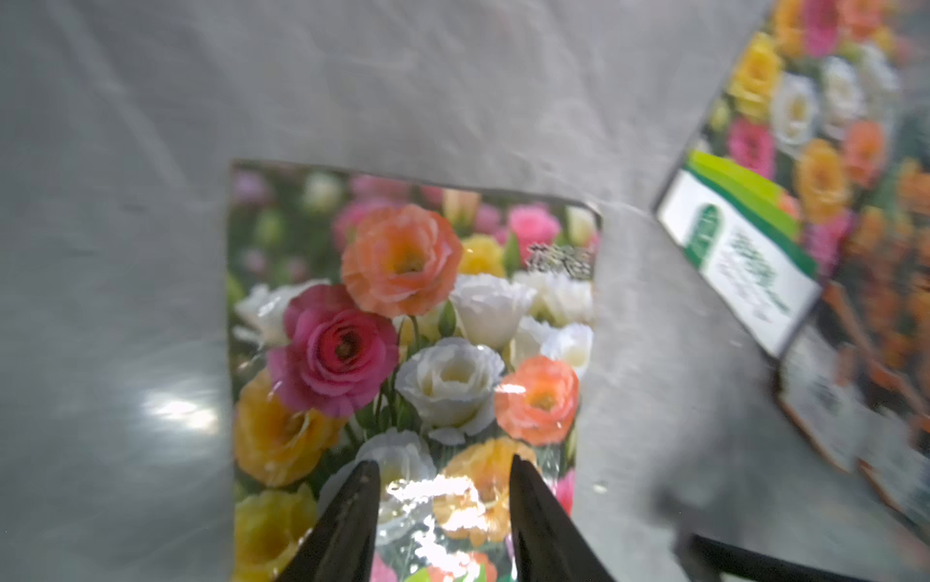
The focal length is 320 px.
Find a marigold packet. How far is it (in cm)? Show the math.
Position in the image: (411, 298)
Opposite edges: (230, 370), (582, 392)
Apparent size = √((582 - 230)² + (392 - 370)²) = 353 px
Real size ≈ 10.5 cm
Distance from the camera = focal length × real size / apparent size = 320 × 10.5 / 353 = 9.5 cm
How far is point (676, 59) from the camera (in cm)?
11.0
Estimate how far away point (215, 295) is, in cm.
7.7
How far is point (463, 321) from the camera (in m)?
0.095
